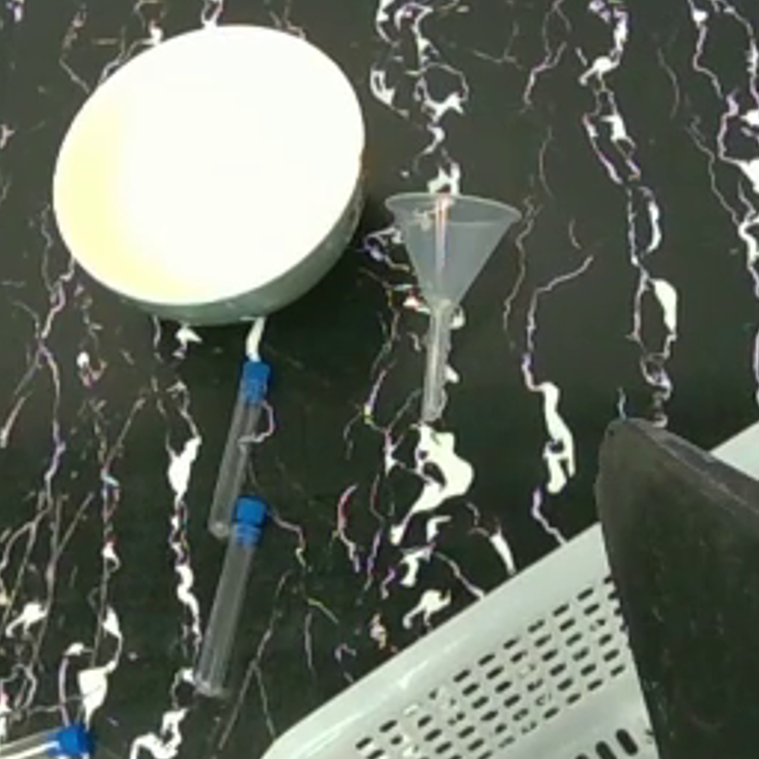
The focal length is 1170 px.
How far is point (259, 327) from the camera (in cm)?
59.0
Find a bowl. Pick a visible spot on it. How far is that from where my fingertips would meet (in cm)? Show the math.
Where the fingertips would meet: pixel (258, 446), depth ~ 14.9 cm
Bowl: pixel (206, 194), depth ~ 59.4 cm
Forward = object depth - fingertip depth = 59.4 - 14.9 = 44.5 cm
Right of the fingertips ~ -3.2 cm
Down from the fingertips ~ -7.0 cm
Distance = sqrt(forward**2 + right**2 + down**2) = sqrt(44.5**2 + (-3.2)**2 + (-7.0)**2) = 45.2 cm
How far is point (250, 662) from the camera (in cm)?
51.7
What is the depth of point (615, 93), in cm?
59.9
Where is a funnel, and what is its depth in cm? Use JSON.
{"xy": [449, 229], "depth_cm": 55.8}
